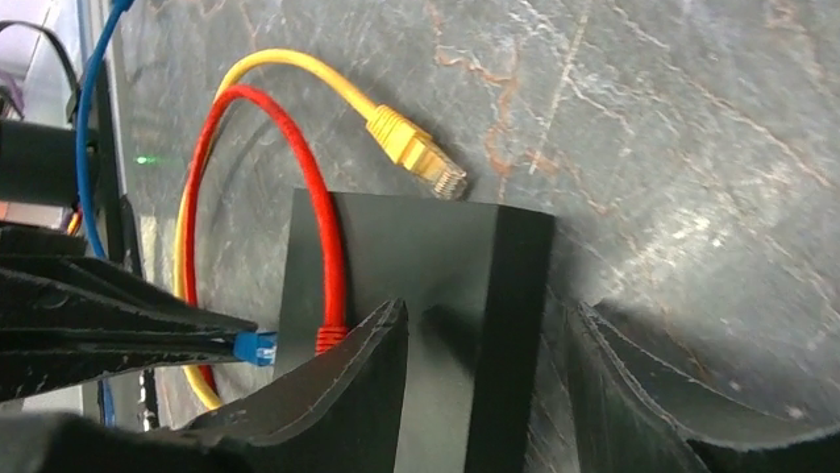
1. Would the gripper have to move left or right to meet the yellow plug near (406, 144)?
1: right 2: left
2: left
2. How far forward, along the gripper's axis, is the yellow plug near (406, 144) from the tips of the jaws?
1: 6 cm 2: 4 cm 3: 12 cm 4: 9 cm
1: 6 cm
